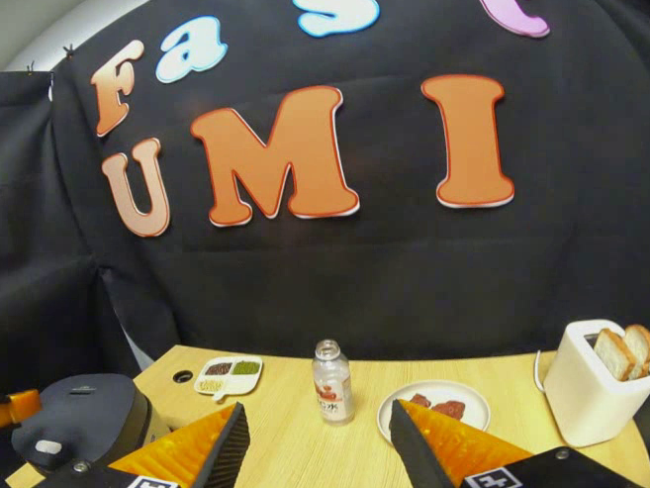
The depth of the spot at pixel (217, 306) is 82.4 cm.
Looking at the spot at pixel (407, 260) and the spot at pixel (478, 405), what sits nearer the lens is the spot at pixel (478, 405).
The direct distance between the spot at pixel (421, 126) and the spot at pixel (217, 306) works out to 71.7 cm.
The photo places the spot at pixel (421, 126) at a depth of 56.7 cm.
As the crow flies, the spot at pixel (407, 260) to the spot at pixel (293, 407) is 41.3 cm.
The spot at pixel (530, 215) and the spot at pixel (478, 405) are 43.1 cm apart.
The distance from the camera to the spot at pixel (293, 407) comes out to 54.7 cm.
